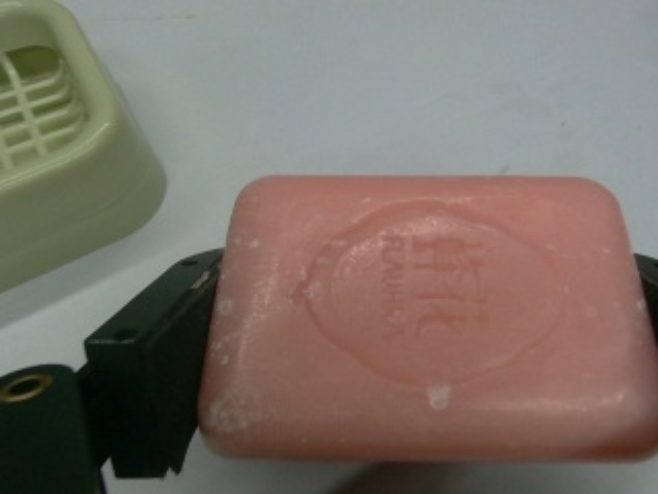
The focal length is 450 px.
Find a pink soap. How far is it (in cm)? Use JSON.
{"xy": [430, 326], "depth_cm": 6.4}
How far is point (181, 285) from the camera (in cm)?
7.3
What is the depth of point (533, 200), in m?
0.07
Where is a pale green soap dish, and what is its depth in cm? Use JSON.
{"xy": [52, 182], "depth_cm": 11.5}
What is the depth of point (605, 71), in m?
0.19
